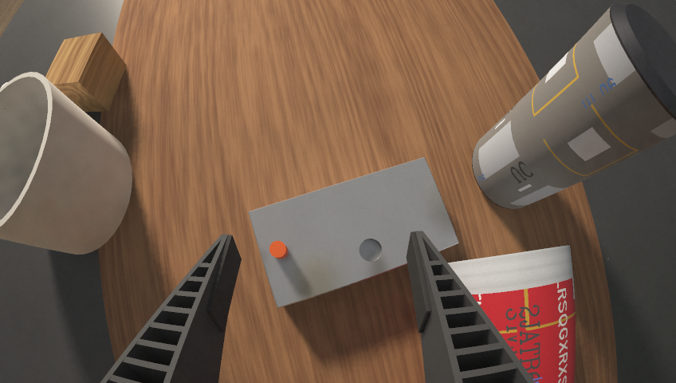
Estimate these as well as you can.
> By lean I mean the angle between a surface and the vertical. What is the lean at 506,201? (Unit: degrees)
0
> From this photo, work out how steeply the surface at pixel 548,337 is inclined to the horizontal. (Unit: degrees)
4
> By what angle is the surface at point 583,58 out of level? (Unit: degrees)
90
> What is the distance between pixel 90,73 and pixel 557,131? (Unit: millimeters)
264
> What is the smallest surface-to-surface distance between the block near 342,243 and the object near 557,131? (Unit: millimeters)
34
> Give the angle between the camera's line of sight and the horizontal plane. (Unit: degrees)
74
